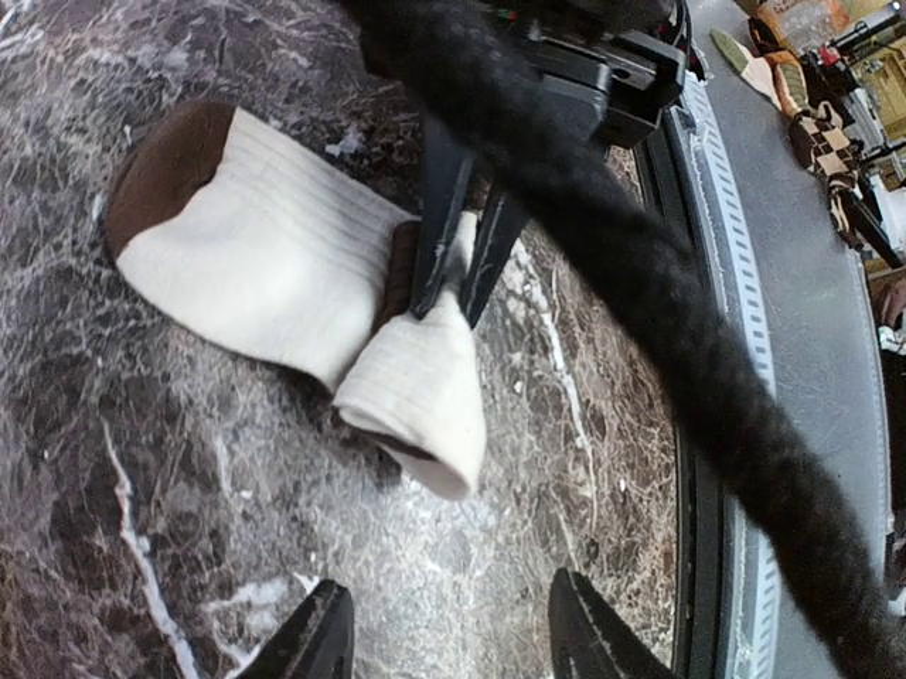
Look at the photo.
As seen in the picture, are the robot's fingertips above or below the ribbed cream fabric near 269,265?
Below
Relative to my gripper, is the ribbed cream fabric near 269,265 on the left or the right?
Left
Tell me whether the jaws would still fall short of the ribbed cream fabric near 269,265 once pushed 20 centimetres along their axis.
No
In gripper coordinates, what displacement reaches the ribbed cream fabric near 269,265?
5.6 centimetres to the left, 5.0 centimetres up, 7.8 centimetres forward
